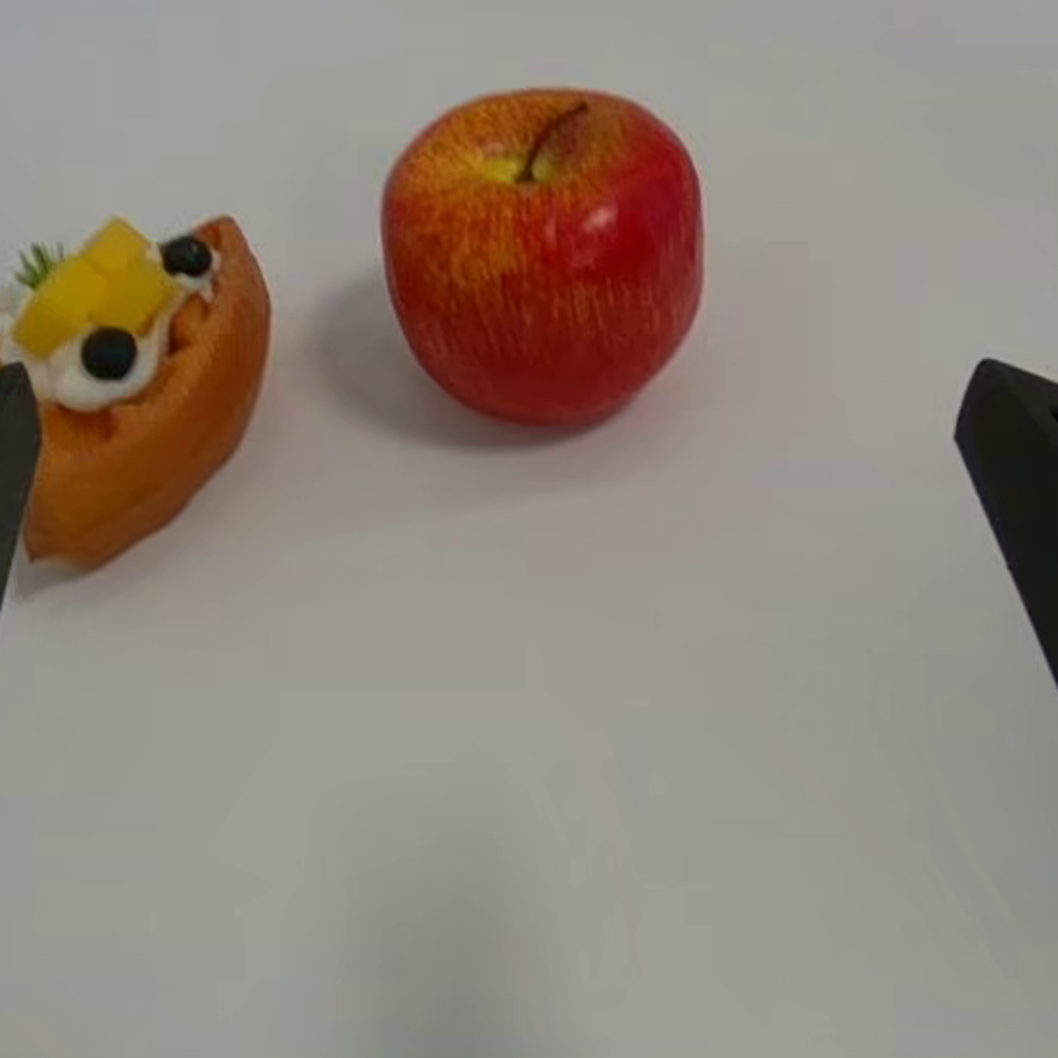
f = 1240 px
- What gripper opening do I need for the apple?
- I'd say 74 mm.
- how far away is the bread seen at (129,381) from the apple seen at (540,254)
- About 100 mm apart.
